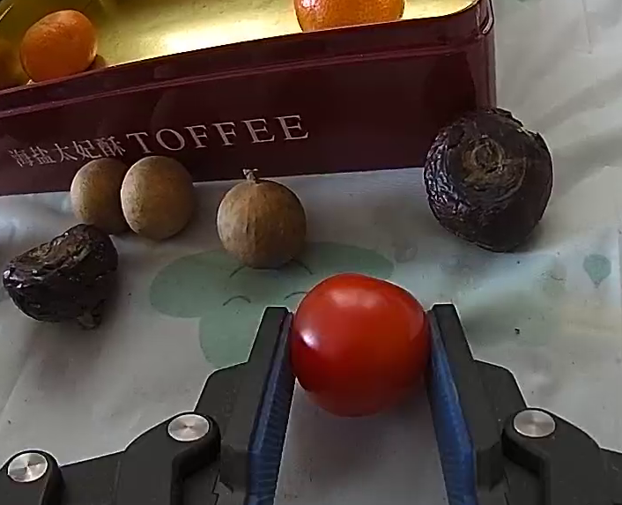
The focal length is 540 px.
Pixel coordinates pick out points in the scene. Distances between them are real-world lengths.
The distance of the spot at pixel <201, 257> from the spot at pixel <59, 159> is about 7.2 cm.
The distance of the spot at pixel <19, 344> from the spot at pixel <392, 97> is about 14.3 cm.
The distance of the spot at pixel <344, 481> from the spot at pixel <488, 11> is about 12.2 cm.
The nearer to the camera, of the spot at pixel <59, 159> and the spot at pixel <392, 97>, is the spot at pixel <392, 97>.
